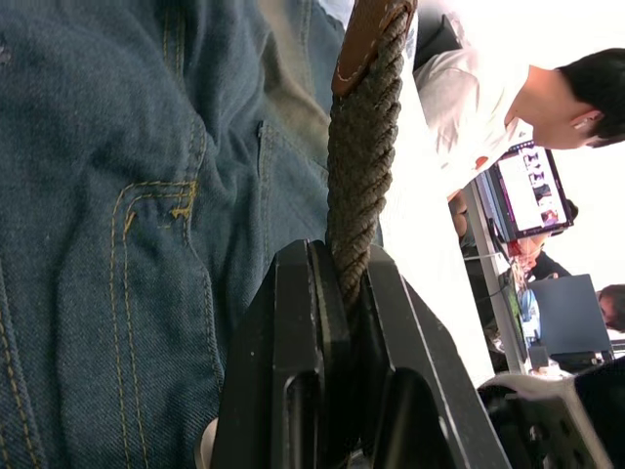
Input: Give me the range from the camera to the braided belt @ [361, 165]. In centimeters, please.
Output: 7.0 centimeters
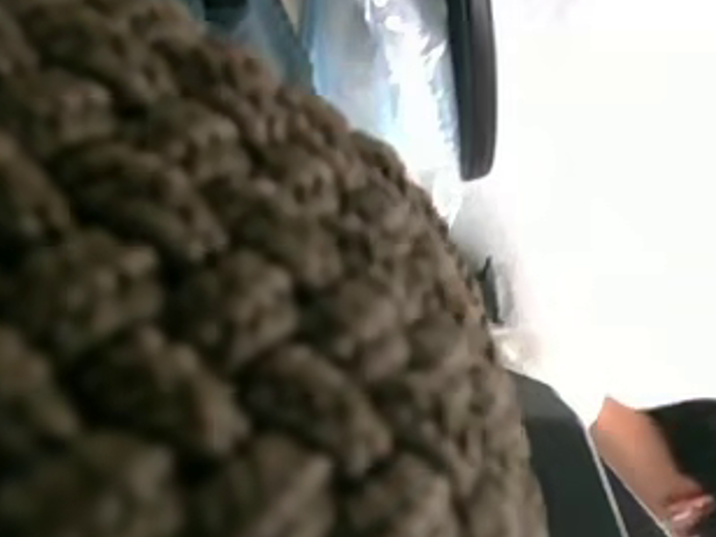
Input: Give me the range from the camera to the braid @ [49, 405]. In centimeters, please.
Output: 5.3 centimeters
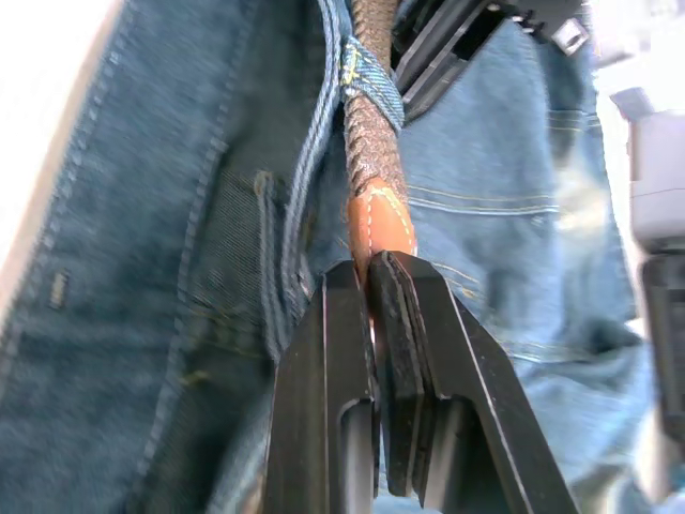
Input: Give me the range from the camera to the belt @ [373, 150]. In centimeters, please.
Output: 10.6 centimeters
